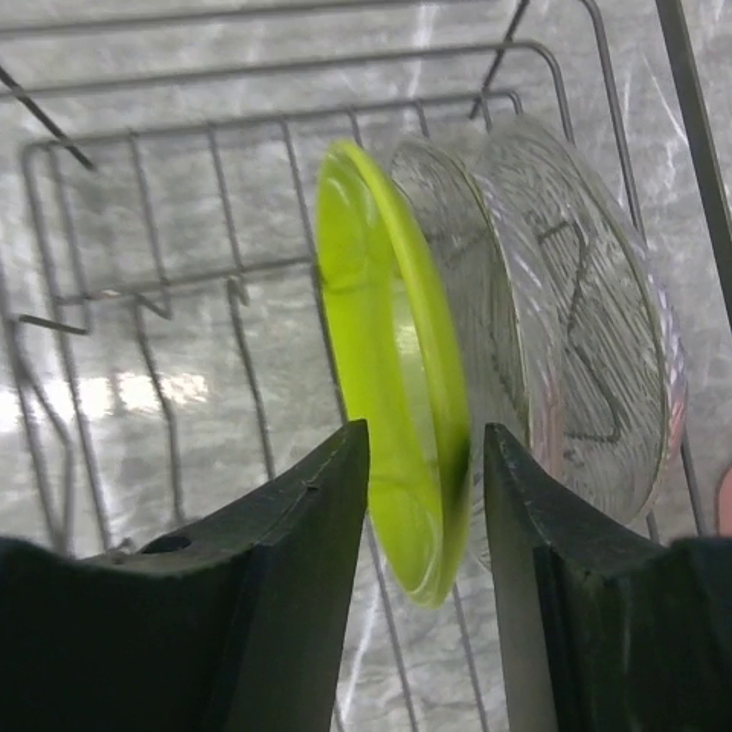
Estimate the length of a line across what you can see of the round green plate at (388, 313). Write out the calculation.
Physical span ≈ 13.2 cm
Opposite edges: (351, 142), (447, 592)
Span in the image = √((447 - 351)² + (592 - 142)²) = 460 px
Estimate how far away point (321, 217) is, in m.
0.227
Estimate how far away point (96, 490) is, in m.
0.252
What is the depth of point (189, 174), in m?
0.265
